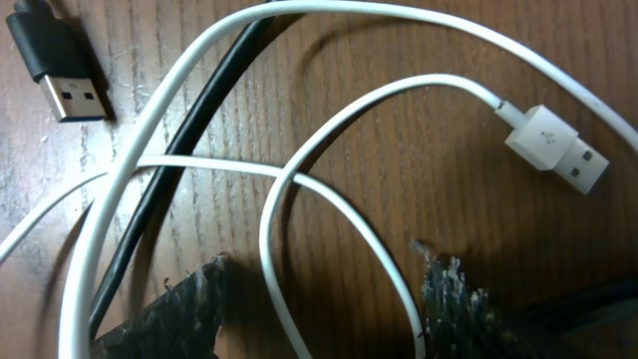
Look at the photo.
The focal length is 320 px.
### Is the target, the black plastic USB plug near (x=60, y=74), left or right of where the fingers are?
left

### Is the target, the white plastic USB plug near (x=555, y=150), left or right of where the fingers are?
right

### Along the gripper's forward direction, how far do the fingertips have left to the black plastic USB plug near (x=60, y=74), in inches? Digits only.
0.8

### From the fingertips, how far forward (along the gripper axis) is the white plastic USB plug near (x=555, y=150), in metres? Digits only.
0.014

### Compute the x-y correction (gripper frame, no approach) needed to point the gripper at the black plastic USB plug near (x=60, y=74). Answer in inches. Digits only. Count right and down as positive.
[-2.8, -2.4]

